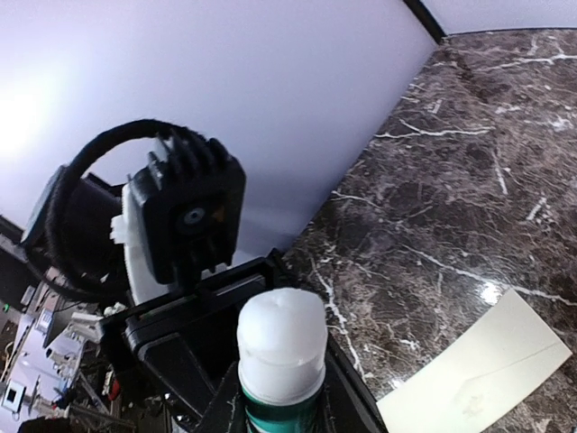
Prompt: please estimate depth for pixel [435, 409]
1. 42.5 cm
2. 27.2 cm
Response: 2.

Prompt: i need the depth for pixel [130, 144]
1. 56.2 cm
2. 115.6 cm
Response: 1.

Prompt: depth from camera for pixel [475, 73]
1. 24.5 cm
2. 48.3 cm
3. 12.5 cm
Response: 2.

Prompt: i need the depth for pixel [394, 227]
1. 48.0 cm
2. 32.6 cm
Response: 1.

